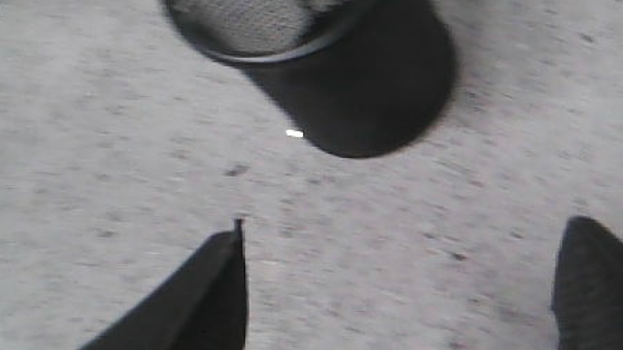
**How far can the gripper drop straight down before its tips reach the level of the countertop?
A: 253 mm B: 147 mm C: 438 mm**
B: 147 mm

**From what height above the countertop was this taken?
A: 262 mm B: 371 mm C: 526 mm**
A: 262 mm

